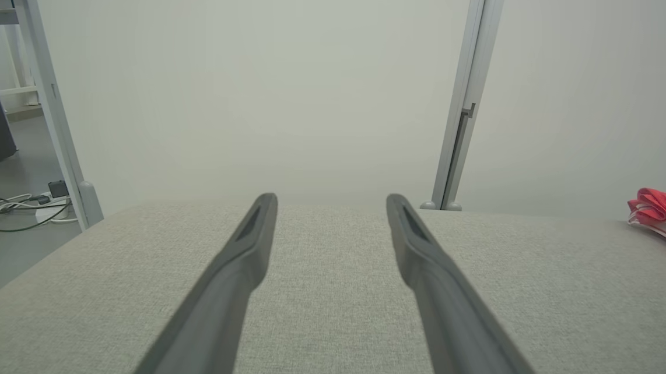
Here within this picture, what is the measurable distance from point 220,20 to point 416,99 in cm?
48.9

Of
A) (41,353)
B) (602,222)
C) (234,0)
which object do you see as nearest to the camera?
(41,353)

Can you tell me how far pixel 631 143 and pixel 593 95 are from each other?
0.179 meters

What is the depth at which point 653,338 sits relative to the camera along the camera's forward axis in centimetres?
23.7

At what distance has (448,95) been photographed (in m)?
0.663

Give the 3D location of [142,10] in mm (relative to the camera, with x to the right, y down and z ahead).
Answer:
(-440, -409, 641)

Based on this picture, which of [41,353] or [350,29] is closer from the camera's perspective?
[41,353]

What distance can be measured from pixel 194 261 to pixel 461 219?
379 mm

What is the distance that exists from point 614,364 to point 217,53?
820 mm

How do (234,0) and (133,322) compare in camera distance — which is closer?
(133,322)

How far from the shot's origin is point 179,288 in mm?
292

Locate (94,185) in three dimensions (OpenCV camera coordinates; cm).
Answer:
(-72.2, -0.5, 85.8)

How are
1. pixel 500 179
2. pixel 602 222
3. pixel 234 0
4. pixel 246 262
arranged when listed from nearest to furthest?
pixel 246 262
pixel 602 222
pixel 234 0
pixel 500 179

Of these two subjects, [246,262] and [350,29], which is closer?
[246,262]

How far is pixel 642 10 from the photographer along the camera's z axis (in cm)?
55.0

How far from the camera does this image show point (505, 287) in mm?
296

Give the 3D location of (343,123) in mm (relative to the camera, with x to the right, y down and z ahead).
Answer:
(27, -161, 709)

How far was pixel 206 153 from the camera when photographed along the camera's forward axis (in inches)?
30.47

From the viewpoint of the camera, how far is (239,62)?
671mm

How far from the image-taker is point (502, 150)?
0.707m

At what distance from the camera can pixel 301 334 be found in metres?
0.246

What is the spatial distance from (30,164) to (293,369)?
6.971 ft

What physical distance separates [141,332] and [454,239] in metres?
0.361
